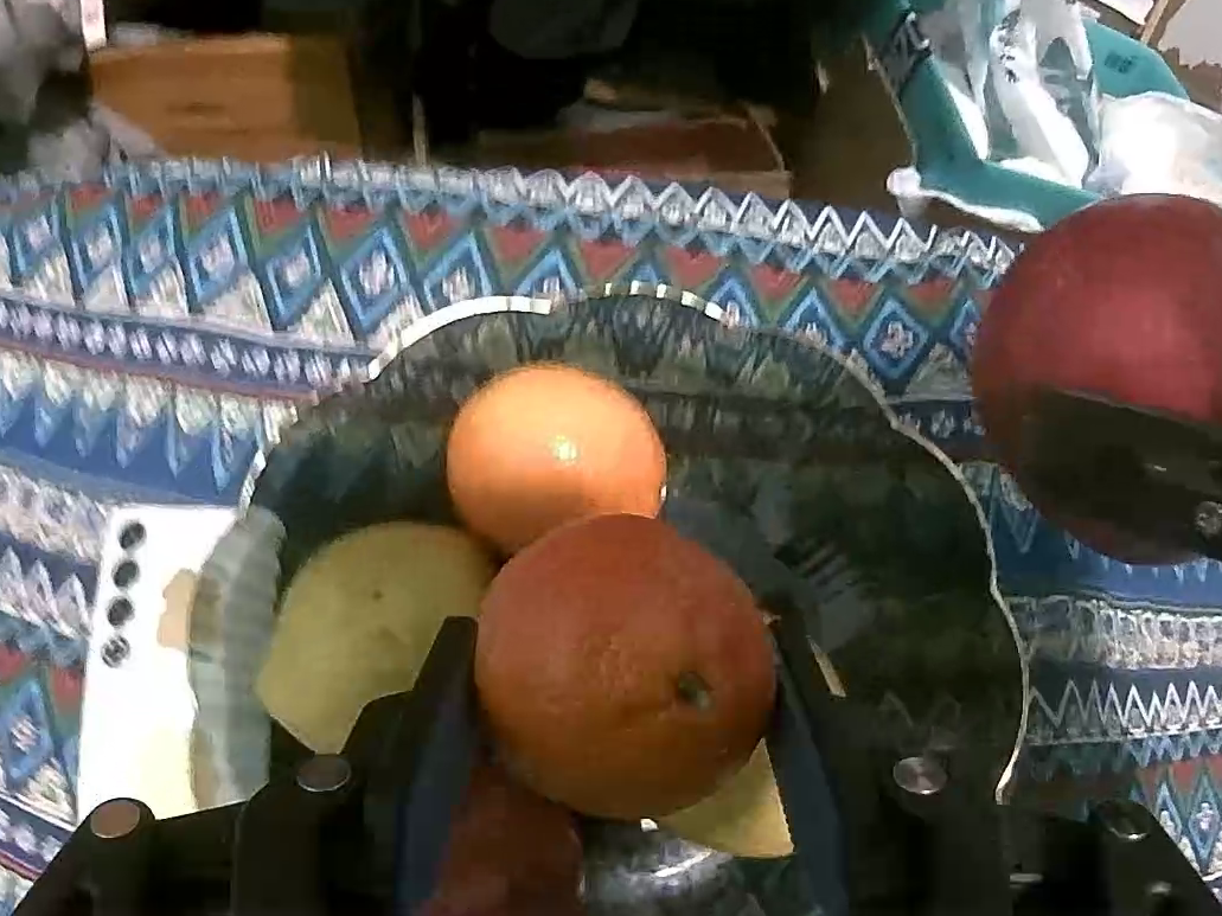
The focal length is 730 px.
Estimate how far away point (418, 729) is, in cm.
8.4
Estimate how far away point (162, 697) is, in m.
0.201
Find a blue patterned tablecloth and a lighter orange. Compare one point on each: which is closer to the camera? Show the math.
Blue patterned tablecloth: at (30, 384), depth ~ 23.8 cm
Lighter orange: at (557, 458), depth ~ 20.1 cm
Comparison: 20.1 < 23.8
Answer: lighter orange
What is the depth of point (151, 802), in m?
0.183
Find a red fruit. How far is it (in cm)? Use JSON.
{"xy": [492, 870], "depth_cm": 14.9}
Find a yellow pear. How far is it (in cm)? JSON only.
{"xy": [368, 609], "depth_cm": 17.6}
